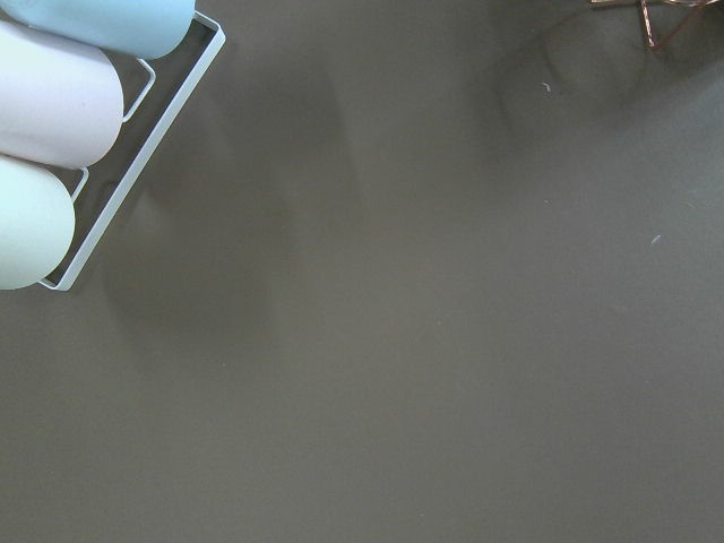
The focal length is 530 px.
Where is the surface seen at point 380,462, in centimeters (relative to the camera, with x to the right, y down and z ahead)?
(1.2, 12.8, 35.8)

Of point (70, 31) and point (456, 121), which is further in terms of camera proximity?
point (456, 121)

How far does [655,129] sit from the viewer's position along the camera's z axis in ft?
1.25

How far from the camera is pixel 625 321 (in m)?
0.37

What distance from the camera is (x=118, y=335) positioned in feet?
1.22

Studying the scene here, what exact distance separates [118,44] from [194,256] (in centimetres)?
14.3

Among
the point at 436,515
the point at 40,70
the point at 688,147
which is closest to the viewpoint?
the point at 40,70

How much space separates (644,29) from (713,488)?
1.084 ft

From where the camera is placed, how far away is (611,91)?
1.266 feet

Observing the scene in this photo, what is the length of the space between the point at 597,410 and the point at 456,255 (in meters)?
0.14

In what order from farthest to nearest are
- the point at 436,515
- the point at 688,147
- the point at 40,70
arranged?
the point at 688,147
the point at 436,515
the point at 40,70

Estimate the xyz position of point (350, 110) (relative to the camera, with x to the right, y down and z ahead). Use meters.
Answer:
(-0.009, -0.121, 0.387)

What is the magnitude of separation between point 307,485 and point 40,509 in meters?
0.18

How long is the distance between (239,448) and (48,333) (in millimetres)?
159

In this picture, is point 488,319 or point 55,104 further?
point 488,319

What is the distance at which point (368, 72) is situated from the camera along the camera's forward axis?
1.280 feet

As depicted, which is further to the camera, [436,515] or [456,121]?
[456,121]

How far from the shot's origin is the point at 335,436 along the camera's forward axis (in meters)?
0.36

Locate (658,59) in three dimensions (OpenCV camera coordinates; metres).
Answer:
(0.219, -0.160, 0.388)

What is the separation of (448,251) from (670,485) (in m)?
0.22

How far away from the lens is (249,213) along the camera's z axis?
1.245ft

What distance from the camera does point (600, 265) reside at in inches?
14.62

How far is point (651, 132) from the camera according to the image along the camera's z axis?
38.2 cm
